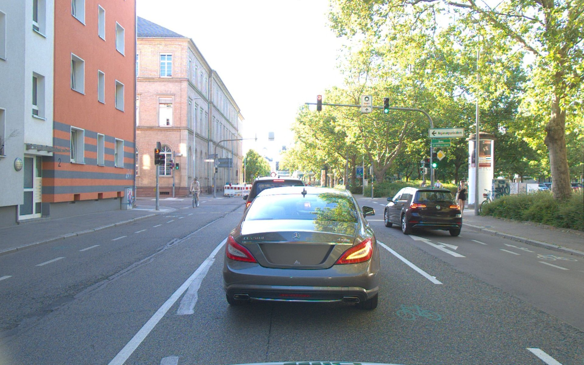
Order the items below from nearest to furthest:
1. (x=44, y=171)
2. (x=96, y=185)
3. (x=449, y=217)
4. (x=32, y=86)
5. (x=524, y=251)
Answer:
(x=524, y=251), (x=449, y=217), (x=32, y=86), (x=44, y=171), (x=96, y=185)

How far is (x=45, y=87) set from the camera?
1727cm

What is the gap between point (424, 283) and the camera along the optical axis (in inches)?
297

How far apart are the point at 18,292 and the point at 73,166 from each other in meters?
13.3

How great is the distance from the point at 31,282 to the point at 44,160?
11.4m

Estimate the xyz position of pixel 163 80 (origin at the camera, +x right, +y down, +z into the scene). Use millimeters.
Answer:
(-11981, -8453, 44092)

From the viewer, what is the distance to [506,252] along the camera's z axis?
1147 centimetres

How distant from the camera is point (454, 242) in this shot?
43.7 ft

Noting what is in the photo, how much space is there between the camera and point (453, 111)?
45.9 meters

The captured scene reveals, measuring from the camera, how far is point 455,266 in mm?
9163

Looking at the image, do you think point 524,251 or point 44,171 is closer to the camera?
point 524,251

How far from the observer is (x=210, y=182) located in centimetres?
5652

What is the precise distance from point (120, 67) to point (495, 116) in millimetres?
35867

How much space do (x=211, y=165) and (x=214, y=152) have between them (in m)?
3.01

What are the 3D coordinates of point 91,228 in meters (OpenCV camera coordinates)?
(-6.71, 1.53, 16.05)

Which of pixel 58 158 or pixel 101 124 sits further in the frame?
pixel 101 124

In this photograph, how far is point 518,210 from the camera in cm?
1911

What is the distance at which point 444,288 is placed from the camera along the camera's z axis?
23.7 ft

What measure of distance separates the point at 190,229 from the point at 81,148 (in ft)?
24.7

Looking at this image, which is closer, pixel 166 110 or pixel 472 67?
pixel 472 67

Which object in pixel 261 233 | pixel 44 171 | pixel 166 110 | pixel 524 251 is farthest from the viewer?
pixel 166 110

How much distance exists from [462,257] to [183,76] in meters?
37.8

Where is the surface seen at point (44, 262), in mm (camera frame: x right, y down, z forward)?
(-4929, 1536, 9580)
